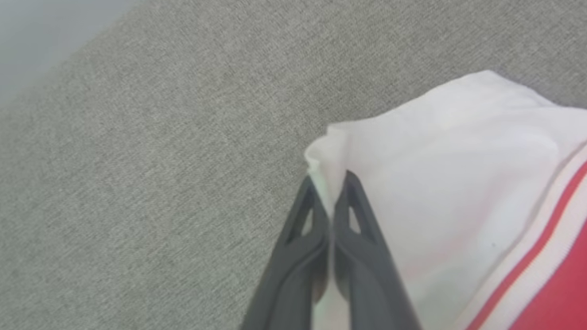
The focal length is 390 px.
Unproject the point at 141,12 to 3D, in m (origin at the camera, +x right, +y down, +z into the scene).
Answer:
(-0.086, -0.087, 0.231)

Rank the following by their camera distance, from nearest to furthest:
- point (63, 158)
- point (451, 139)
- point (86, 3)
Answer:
1. point (451, 139)
2. point (63, 158)
3. point (86, 3)

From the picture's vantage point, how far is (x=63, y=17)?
0.386 metres

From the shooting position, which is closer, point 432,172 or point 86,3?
point 432,172

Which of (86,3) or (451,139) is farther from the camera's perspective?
(86,3)

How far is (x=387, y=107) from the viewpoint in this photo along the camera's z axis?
0.174 metres

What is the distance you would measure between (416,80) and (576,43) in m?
0.075

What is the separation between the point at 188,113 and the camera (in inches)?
7.94

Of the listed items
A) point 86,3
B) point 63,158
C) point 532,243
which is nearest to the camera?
point 532,243

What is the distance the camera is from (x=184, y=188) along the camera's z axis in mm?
192

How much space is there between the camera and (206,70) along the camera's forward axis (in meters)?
0.206

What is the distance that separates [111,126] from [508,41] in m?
0.201

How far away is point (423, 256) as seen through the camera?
0.157 meters

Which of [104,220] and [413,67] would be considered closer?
[413,67]

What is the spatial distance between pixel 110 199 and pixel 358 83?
0.436 ft

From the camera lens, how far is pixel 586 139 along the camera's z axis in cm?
14.7

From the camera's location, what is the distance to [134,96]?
0.214 m

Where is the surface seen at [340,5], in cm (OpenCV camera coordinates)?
(2.4, -8.1, 19.4)

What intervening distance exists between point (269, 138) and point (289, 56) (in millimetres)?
43

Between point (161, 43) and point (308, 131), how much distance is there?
0.100 meters

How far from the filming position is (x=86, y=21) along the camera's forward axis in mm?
399

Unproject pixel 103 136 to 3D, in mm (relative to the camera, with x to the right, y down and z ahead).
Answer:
(-96, -15, 212)
